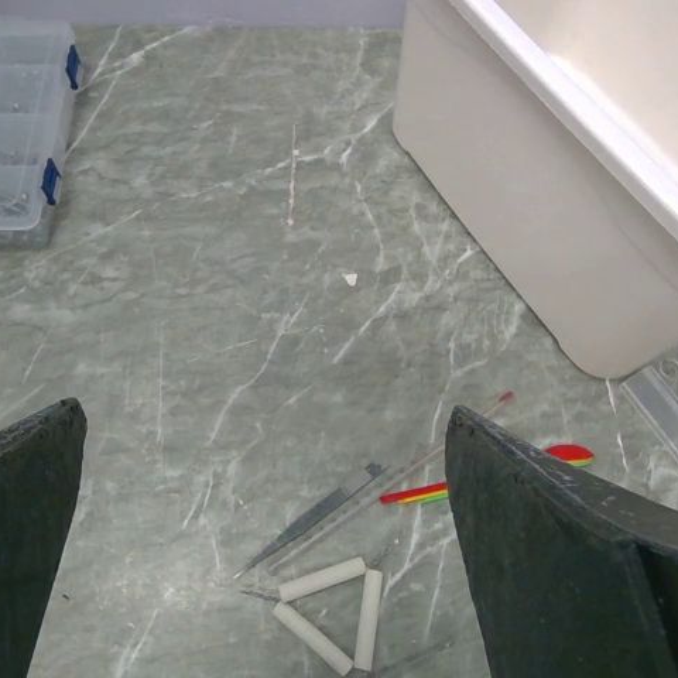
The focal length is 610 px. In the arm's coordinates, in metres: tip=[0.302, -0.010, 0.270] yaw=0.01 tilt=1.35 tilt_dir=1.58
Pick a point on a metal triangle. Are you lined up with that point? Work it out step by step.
Metal triangle: pixel (335, 615)
Going straight down, the gripper lands at: (272, 555)
Error right in the image ≈ 0.039 m
Error up in the image ≈ -0.034 m
Image right, in the arm's axes = (cos(yaw), sin(yaw)) = (cos(0.01), sin(0.01)) = (1.000, 0.010)
Image up, in the arm's axes = (-sin(yaw), cos(yaw)) = (-0.010, 1.000)
Move = error right × image right + error up × image up = 0.039 × (1.000, 0.010) + (-0.034) × (-0.010, 1.000) = (0.039, -0.034) m
Target = tip + move = (0.302, -0.010) + (0.039, -0.034) = (0.341, -0.044) m
Distance to move = √(0.039² + (-0.034)²) = 0.052 m
Lined up (within 0.02 m)? 0.052 ≥ 0.02, so no
